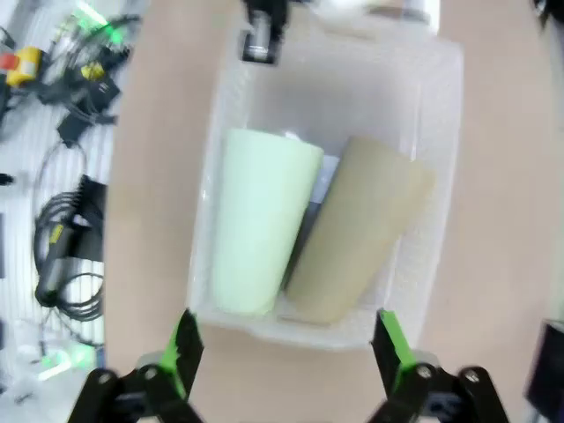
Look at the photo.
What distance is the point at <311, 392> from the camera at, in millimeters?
around 340 mm
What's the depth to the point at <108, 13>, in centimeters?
around 45.1 cm
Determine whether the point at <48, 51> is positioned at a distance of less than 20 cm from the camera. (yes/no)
no
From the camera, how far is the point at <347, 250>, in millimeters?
around 256 mm
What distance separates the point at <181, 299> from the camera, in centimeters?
around 34.7 cm
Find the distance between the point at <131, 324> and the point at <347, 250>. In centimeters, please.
around 27.8 cm
